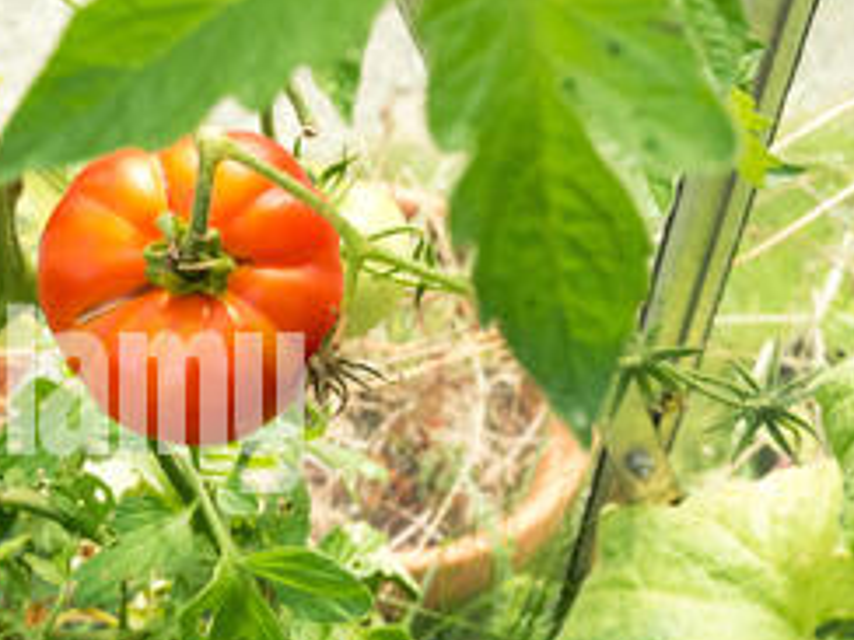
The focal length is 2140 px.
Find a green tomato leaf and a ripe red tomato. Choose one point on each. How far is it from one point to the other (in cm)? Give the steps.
Green tomato leaf: at (551, 152), depth: about 41.5 cm
Ripe red tomato: at (190, 306), depth: about 64.1 cm
Offset in the image plane: about 6.4 cm
Depth offset = 64.1 - 41.5 = 22.6 cm
Straight-line distance = sqrt(offset in the image plane^2 + depth offset^2) = sqrt(6.4^2 + 22.6^2) = 23.5 cm
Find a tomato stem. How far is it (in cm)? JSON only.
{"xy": [344, 225], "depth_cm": 59.5}
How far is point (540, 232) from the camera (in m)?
0.42
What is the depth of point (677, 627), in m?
0.92
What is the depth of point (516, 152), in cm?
41.6
